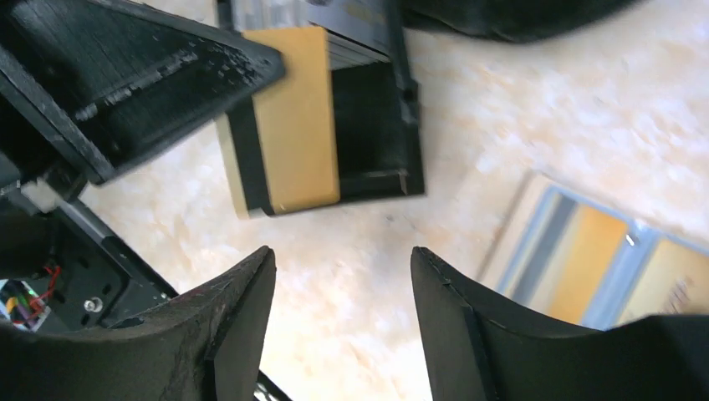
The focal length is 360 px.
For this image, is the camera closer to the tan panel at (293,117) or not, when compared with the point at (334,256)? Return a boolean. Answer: True
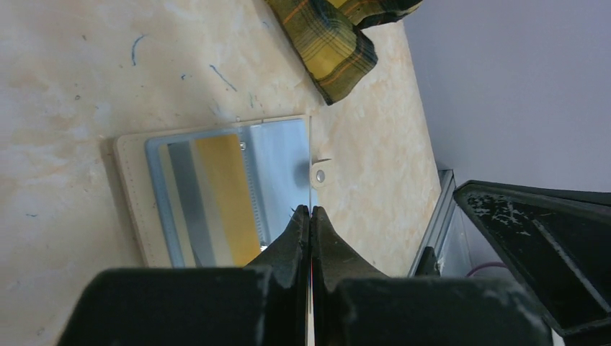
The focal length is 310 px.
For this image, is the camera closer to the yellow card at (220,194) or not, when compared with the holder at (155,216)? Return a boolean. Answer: False
